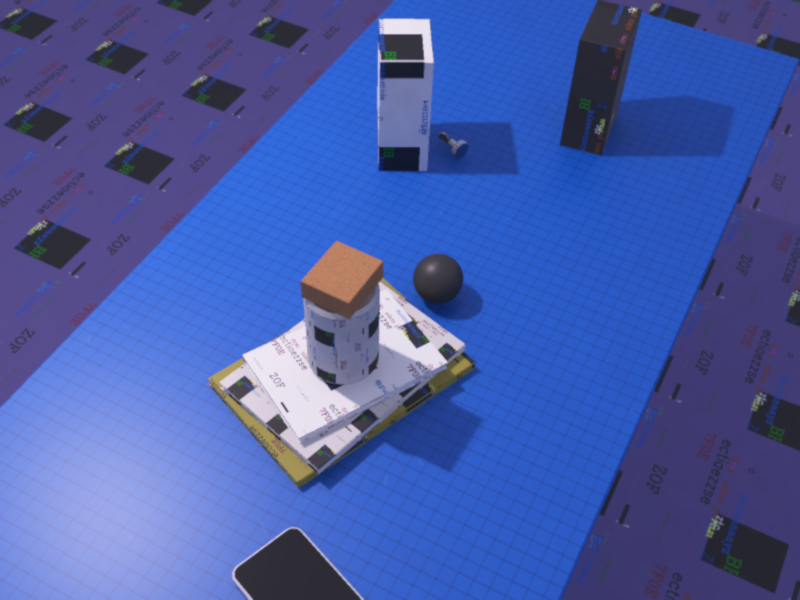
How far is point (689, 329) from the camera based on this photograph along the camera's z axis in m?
2.174

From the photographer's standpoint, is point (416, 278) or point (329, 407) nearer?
point (329, 407)

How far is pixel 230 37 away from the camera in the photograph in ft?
9.310

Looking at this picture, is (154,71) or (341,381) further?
(154,71)

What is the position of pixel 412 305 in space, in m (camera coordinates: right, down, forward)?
(0.014, 0.006, 1.124)

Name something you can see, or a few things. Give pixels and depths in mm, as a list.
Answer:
- bolt (455, 146): 1291 mm
- ball (438, 278): 1100 mm

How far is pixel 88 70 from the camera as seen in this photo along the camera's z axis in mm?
2721

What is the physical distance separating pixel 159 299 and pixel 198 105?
1.604m

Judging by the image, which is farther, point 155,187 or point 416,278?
point 155,187

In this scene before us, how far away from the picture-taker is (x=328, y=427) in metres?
1.000

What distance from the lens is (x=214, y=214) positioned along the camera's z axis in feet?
4.025

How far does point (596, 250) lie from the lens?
1.203 metres

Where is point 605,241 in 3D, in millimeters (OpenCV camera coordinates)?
(248, -71, 1214)

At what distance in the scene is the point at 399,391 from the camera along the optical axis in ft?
3.382

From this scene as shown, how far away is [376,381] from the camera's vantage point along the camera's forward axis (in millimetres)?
1026

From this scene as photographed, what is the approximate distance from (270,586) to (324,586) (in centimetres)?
4.9

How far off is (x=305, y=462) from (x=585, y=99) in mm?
594

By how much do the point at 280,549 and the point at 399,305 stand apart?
0.986 ft
